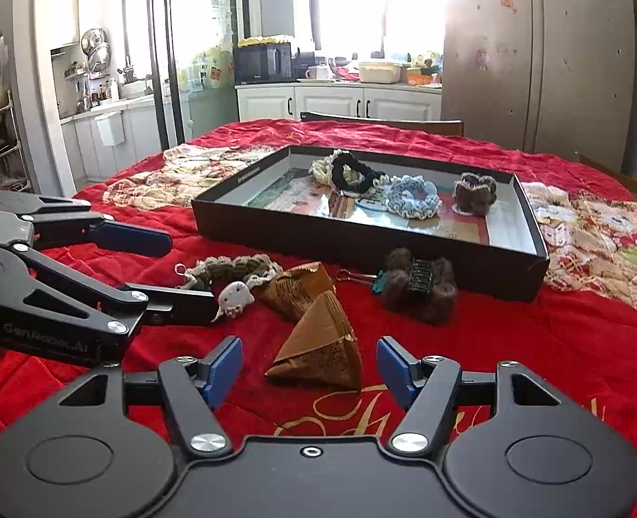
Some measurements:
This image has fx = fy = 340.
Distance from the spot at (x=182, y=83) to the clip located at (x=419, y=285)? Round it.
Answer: around 218 cm
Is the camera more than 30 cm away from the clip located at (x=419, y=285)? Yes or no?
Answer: no
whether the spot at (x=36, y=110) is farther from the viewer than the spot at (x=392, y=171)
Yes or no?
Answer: yes
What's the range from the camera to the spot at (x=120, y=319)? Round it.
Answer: around 12 cm
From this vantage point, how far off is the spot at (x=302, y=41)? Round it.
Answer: around 205 cm
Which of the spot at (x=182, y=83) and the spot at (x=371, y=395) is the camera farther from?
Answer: the spot at (x=182, y=83)
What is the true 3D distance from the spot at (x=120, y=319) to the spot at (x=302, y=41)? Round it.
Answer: around 246 cm
